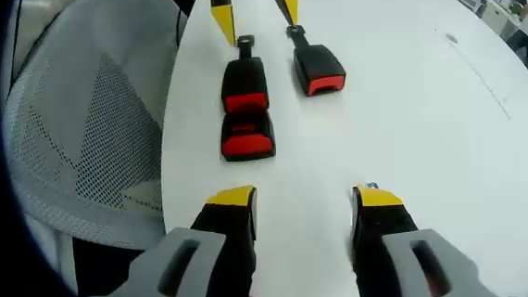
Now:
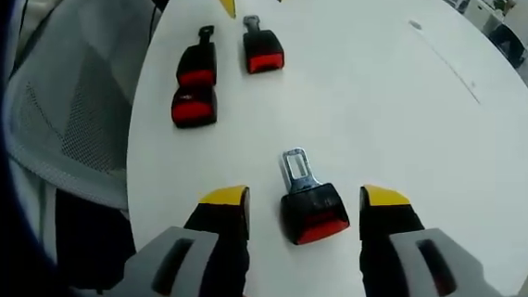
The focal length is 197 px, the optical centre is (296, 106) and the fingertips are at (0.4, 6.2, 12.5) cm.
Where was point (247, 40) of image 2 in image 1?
[300, 56]
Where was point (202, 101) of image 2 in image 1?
[261, 133]
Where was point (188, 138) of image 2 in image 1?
[244, 175]
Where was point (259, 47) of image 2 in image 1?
[317, 66]
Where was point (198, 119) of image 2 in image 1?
[255, 153]
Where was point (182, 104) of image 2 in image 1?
[238, 137]
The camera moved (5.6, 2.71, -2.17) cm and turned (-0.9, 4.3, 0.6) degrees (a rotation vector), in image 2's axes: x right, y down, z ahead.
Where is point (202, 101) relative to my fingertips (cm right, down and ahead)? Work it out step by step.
Match in image 1: (261, 133)
Lens distortion: too large to triangulate
Depth ≈ 18.9 cm
Right of the camera ≈ -9.8 cm
Down from the camera ≈ -0.5 cm
Offset = (right, down, depth) - fingertips = (-9.8, -0.5, 18.9) - (0.4, 6.2, 12.5) = (-10.2, -6.7, 6.4) cm
Is that point where the fingertips would close? no
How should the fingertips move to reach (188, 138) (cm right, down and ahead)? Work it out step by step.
Match in image 1: (244, 175)
Lens distortion: too large to triangulate
Depth ≈ 19.6 cm
Right of the camera ≈ -12.2 cm
Down from the camera ≈ 3.6 cm
Offset = (right, down, depth) - fingertips = (-12.2, 3.6, 19.6) - (0.4, 6.2, 12.5) = (-12.6, -2.6, 7.1) cm
Is that point where the fingertips would close? no
